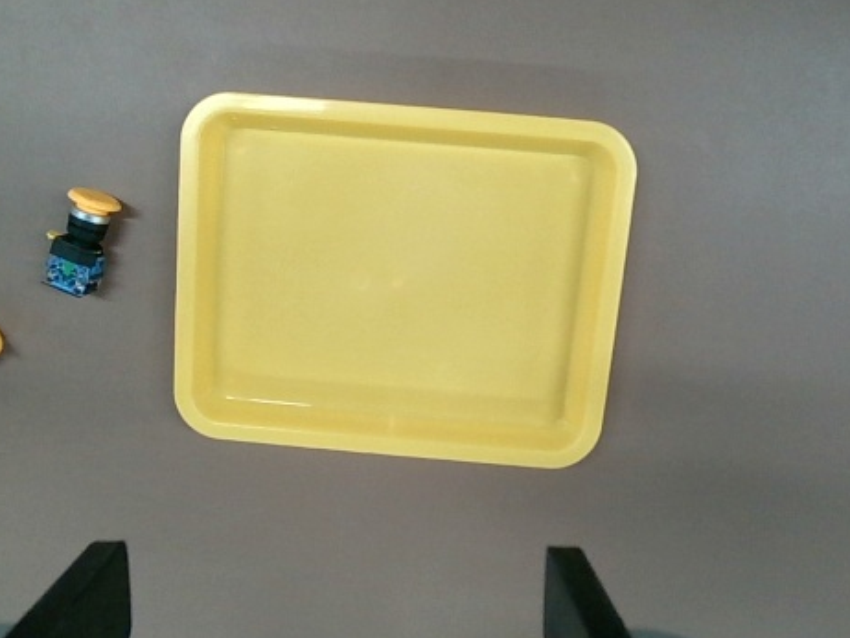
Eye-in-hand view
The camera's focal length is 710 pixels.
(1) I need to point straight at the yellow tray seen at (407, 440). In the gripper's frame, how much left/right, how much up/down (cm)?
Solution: right: 2.6, down: 9.3
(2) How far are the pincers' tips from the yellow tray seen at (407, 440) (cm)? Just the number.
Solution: 40.0
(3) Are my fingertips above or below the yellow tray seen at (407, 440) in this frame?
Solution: below
